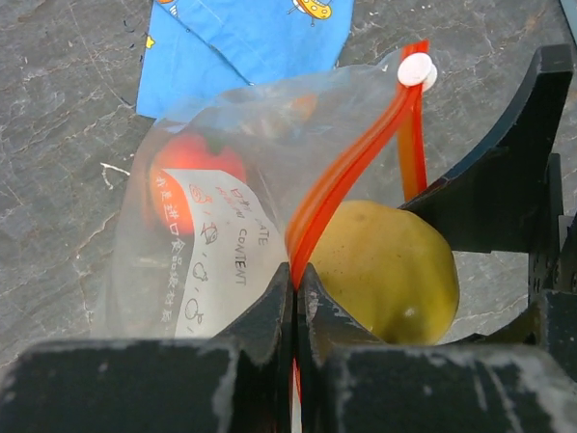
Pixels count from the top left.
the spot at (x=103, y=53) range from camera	35 cm
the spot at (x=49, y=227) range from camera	34 cm
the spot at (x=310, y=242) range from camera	14 cm
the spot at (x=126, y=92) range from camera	35 cm
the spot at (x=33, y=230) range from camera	34 cm
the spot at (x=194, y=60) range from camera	36 cm
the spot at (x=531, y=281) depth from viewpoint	17 cm
